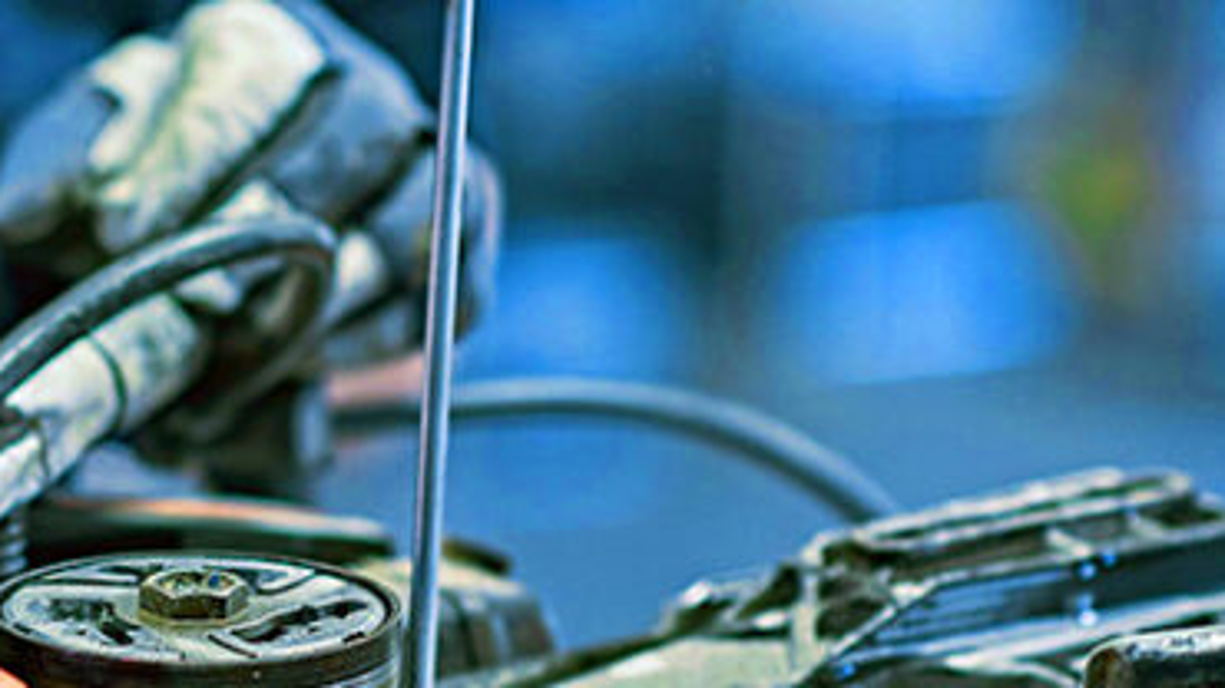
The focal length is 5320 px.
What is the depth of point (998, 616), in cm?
107.0
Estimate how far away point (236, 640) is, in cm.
94.2
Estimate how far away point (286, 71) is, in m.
1.16
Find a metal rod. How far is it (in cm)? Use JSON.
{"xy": [438, 348], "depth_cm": 100.2}
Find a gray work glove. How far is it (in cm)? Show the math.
Position in the image: (243, 157)
Opposite edges: (11, 130), (501, 219)
Size in the image = √((501 − 11)² + (219 − 130)²) = 498 px
Actual size ≈ 10.8 cm
Depth = focal length × actual size / size in the image = 5320 × 10.8 / 498 = 115.4 cm
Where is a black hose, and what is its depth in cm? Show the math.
Position in the image: (663, 418)
Opposite edges: (345, 411), (902, 507)
Size in the image = √((902 − 345)² + (507 − 411)²) = 565 px
Actual size ≈ 13.1 cm
Depth = focal length × actual size / size in the image = 5320 × 13.1 / 565 = 123.3 cm
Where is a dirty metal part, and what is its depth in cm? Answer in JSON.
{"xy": [832, 676], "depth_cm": 104.6}
